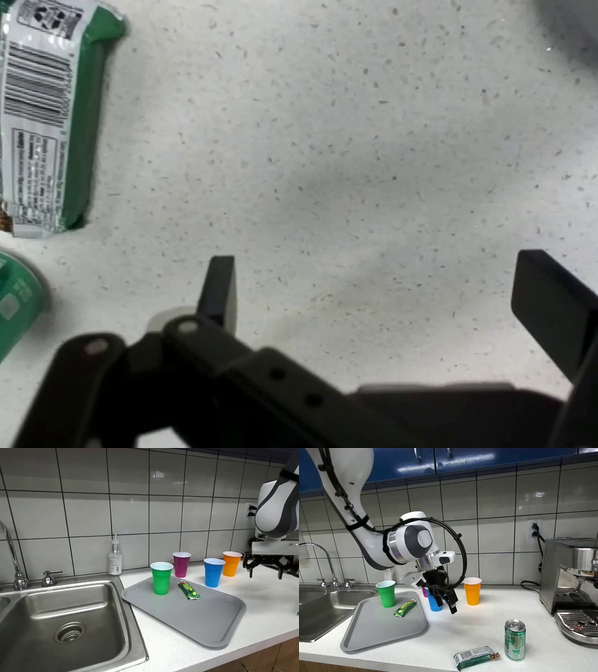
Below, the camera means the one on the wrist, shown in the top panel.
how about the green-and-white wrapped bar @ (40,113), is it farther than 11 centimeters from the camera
yes

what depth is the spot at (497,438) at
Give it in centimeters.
8.4 centimeters

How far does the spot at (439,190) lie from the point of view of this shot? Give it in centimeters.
25.2 centimeters

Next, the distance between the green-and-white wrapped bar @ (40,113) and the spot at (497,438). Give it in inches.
8.4 inches

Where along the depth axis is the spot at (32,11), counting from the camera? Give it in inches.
8.0 inches

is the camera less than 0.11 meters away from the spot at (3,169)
no

